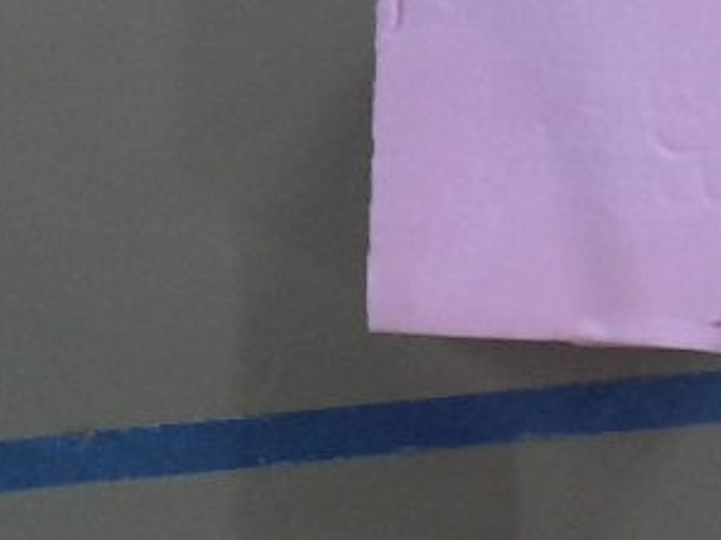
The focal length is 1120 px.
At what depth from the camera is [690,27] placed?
14.5cm

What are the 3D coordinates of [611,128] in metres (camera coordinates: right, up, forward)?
(0.033, 0.019, 0.146)

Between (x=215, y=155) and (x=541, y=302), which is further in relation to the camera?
(x=215, y=155)

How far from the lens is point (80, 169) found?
0.709 ft

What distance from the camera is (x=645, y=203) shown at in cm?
14.5

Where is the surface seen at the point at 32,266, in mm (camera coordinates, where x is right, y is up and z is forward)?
(-61, 0, 217)

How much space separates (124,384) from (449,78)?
9.8 cm

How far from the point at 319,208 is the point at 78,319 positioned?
0.050 metres

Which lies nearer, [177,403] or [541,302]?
[541,302]

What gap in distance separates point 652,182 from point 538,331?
2.5cm

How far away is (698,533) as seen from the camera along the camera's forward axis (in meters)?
0.200

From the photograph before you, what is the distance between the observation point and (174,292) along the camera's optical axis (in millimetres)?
213

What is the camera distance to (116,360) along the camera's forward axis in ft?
0.704

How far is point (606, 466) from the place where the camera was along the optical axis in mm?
202

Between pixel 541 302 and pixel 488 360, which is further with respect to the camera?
pixel 488 360

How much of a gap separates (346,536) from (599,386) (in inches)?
2.16

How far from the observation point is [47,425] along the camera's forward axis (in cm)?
21.6

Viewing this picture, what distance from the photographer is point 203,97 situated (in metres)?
0.213

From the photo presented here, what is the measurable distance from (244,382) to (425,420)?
0.035 meters

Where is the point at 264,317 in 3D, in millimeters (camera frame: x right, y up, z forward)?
(-18, -9, 211)

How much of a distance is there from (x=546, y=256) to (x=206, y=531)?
0.098 meters
